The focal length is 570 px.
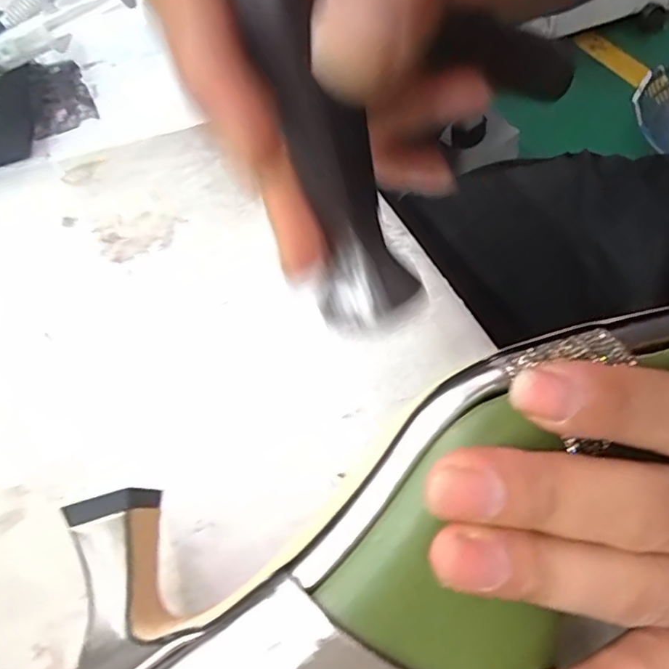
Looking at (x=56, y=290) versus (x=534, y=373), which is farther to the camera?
(x=56, y=290)

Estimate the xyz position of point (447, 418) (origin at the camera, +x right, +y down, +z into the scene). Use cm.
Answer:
(3.1, 2.2, 15.2)

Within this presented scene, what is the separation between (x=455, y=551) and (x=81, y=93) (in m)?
0.390

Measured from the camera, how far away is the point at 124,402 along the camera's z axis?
10.28 inches

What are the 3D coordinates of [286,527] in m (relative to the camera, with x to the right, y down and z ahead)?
(-0.016, 0.070, 0.222)

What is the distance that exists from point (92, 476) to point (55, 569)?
33 mm

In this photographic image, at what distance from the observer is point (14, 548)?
23.1cm

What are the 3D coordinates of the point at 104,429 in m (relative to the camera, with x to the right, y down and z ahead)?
(-0.091, 0.037, 0.254)

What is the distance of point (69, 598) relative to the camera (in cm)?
22.0

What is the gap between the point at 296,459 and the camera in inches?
9.34

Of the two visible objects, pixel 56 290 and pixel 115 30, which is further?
pixel 115 30

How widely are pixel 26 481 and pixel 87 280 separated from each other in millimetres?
104

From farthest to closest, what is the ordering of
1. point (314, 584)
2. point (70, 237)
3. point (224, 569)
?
point (70, 237), point (224, 569), point (314, 584)

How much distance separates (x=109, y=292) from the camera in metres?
0.299

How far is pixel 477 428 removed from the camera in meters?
0.148

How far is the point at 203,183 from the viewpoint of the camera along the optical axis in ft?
1.064

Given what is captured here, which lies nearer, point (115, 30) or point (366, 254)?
point (366, 254)

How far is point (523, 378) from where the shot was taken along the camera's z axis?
0.443 ft

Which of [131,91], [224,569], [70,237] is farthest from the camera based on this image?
[131,91]

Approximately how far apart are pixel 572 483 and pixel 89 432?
0.651 feet

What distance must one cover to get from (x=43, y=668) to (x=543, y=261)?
14.60 inches

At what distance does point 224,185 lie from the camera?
32.6 centimetres

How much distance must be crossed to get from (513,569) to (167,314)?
0.206 meters
